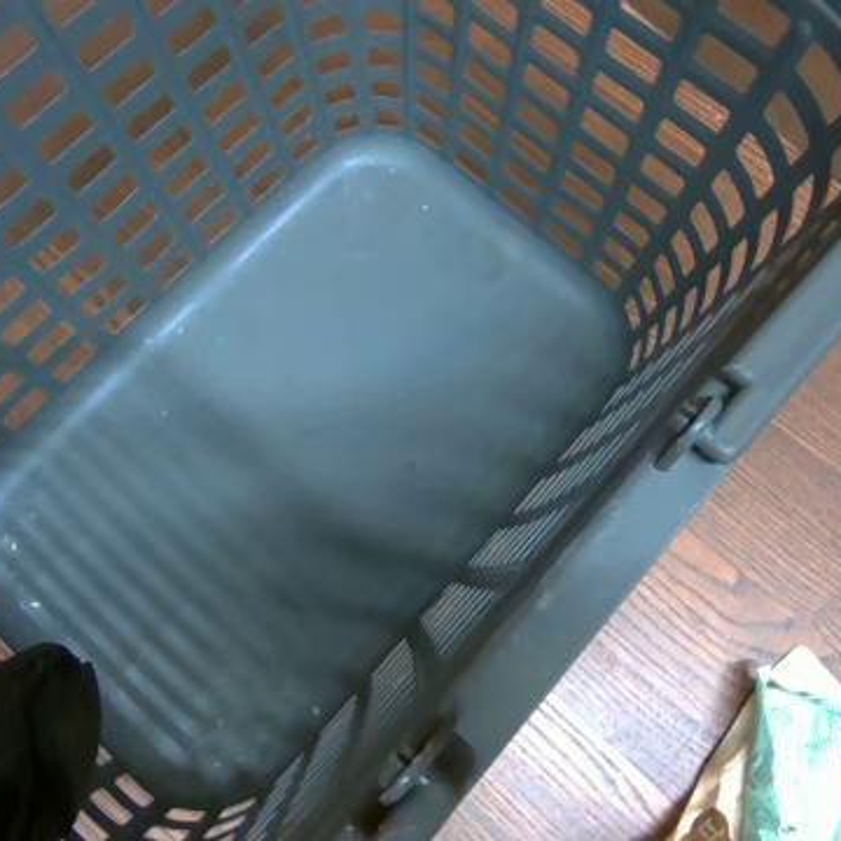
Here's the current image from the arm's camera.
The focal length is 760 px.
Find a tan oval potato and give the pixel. not in this picture
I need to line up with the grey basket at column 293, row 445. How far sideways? left 92 millimetres
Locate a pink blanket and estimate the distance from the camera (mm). not in the image
